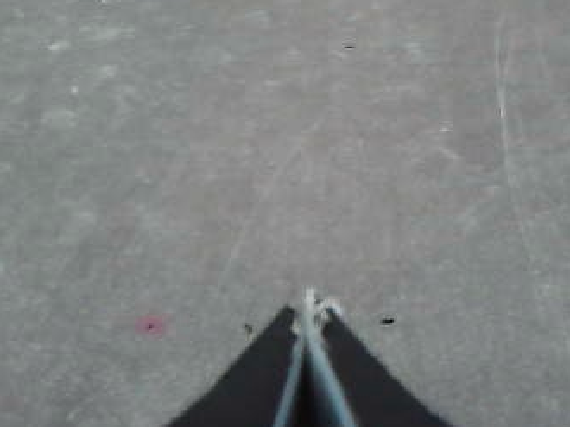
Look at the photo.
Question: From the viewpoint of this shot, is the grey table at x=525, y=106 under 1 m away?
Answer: Yes

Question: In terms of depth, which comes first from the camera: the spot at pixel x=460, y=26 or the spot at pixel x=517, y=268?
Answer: The spot at pixel x=517, y=268

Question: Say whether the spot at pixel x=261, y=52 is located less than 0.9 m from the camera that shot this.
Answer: Yes

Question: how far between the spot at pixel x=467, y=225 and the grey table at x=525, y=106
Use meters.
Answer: 0.116 m

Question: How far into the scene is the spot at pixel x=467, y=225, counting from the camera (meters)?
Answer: 0.342 m

